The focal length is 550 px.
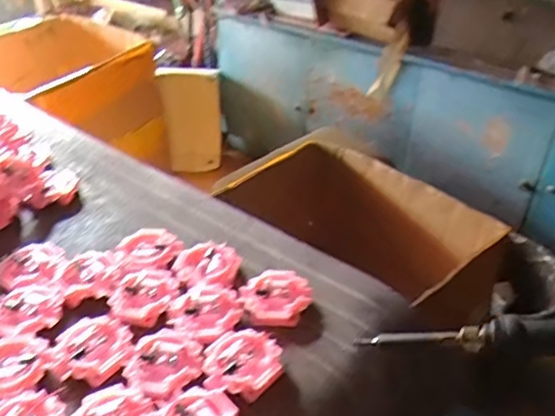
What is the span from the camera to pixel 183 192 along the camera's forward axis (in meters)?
0.578

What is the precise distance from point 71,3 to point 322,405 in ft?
7.148

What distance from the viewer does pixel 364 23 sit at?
1375mm

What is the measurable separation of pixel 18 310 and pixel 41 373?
0.068 m

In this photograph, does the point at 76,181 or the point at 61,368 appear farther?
the point at 76,181

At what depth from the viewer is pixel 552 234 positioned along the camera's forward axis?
4.756 feet

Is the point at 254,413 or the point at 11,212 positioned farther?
the point at 11,212

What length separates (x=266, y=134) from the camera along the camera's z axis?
175.6 centimetres

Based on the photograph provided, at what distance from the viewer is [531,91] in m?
1.211

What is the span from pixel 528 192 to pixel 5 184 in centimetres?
119.5

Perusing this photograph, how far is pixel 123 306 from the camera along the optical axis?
16.95 inches

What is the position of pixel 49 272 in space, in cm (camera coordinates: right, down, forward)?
(-19.3, 5.5, 46.6)

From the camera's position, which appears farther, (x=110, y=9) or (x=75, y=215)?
(x=110, y=9)

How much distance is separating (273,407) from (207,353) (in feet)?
0.200

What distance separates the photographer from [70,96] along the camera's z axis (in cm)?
145.1

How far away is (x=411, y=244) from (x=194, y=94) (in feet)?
3.208

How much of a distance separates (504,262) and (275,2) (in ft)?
3.103

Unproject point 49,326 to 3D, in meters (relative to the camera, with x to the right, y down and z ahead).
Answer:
(-0.175, 0.091, 0.422)

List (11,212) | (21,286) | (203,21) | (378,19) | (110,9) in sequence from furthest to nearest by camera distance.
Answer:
(110,9) > (203,21) > (378,19) > (11,212) > (21,286)

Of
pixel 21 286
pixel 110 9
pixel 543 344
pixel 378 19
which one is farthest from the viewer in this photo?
pixel 110 9

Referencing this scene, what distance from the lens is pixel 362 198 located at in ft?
3.284

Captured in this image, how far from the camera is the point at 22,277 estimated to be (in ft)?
1.504

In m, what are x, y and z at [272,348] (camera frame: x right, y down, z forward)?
(-0.004, 0.101, 0.396)
